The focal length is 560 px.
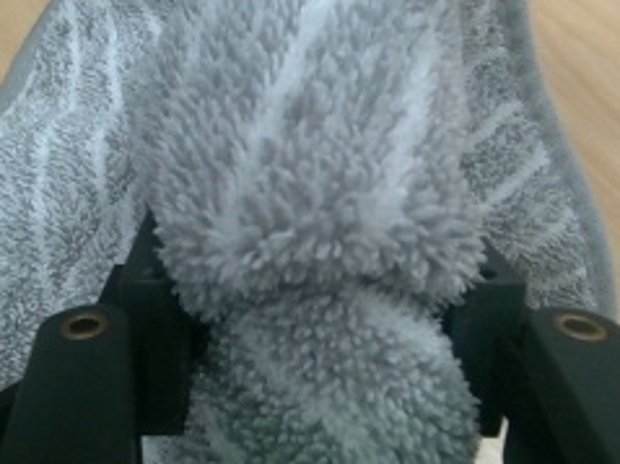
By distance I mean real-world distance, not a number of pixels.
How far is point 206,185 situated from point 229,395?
0.029 m

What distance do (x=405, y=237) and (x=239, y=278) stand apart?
0.075 feet

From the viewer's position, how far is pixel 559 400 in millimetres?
66

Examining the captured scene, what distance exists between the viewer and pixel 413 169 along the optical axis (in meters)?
0.080

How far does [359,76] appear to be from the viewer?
0.083 m

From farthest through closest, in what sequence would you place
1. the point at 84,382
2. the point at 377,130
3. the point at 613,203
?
1. the point at 613,203
2. the point at 377,130
3. the point at 84,382

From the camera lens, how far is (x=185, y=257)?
0.255 ft

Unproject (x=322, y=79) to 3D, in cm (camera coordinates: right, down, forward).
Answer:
(0.2, -2.2, 8.2)

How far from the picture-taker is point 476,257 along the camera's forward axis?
8.1 cm

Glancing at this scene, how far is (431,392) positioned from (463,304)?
1.2cm

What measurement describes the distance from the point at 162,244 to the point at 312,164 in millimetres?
26

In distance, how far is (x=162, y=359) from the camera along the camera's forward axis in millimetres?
77

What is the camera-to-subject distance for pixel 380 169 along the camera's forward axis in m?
0.079

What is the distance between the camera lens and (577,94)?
25.8 centimetres

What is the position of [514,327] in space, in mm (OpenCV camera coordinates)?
(27, 13, 81)

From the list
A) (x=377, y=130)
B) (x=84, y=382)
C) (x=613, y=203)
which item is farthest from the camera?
(x=613, y=203)

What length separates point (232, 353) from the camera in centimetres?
7.8

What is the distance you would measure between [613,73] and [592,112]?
0.025 meters

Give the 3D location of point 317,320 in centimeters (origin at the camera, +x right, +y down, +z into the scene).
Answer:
(0.1, 1.2, 7.7)

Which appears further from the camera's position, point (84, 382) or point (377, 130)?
point (377, 130)
